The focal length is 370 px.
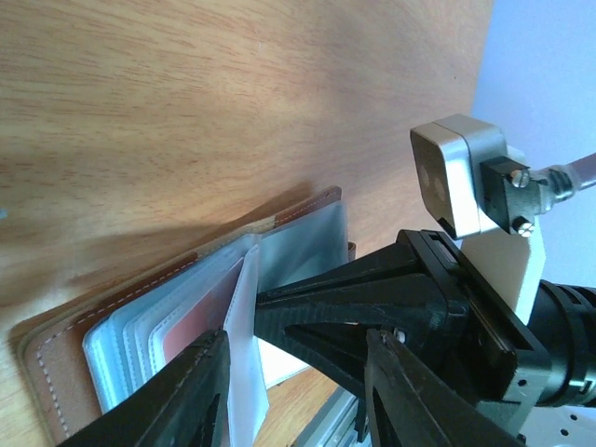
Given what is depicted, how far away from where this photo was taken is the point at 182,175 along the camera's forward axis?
0.399ft

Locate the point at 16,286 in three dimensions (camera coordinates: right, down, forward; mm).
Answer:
(-67, 16, 87)

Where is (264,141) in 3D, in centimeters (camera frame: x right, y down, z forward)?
(-1.3, -3.4, 15.5)

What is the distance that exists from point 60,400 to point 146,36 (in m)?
0.105

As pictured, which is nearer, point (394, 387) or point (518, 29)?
point (394, 387)

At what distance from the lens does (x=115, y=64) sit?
9.4cm

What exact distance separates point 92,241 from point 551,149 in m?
0.677

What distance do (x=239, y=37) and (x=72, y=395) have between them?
127 millimetres

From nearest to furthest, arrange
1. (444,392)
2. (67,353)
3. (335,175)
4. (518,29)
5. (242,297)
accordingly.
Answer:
1. (444,392)
2. (67,353)
3. (242,297)
4. (335,175)
5. (518,29)

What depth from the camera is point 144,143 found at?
0.351ft

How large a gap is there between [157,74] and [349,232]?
181mm

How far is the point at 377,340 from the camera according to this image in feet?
0.293

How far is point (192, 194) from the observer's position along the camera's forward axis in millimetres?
127

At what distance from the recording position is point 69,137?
8.9 centimetres

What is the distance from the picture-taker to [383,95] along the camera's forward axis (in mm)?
255

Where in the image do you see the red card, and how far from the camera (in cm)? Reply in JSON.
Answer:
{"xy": [200, 312], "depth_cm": 12.2}

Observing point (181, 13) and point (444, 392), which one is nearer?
point (444, 392)

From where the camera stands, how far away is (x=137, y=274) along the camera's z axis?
115mm
